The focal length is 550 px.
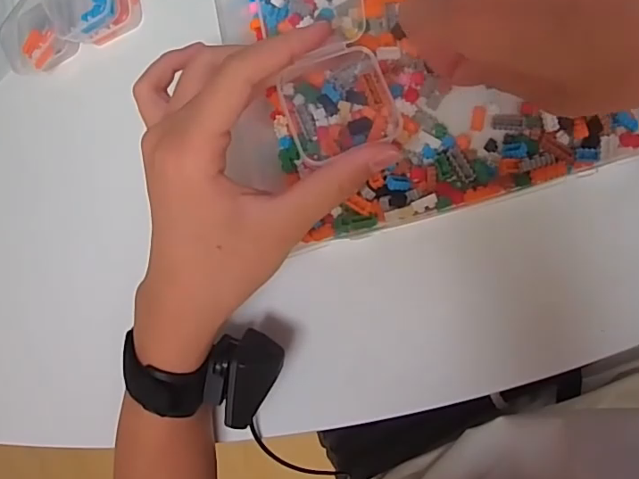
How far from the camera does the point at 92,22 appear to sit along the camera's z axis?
0.346 metres

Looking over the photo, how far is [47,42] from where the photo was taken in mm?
359

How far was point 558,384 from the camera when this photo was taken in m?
0.384

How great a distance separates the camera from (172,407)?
302 mm

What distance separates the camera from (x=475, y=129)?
0.305 m

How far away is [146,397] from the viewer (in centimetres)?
30.3

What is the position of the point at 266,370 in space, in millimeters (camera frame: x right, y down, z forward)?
(-32, 79, 322)

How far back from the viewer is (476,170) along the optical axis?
0.298m

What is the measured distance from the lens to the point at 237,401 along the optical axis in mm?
329

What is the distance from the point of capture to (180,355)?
29.1cm
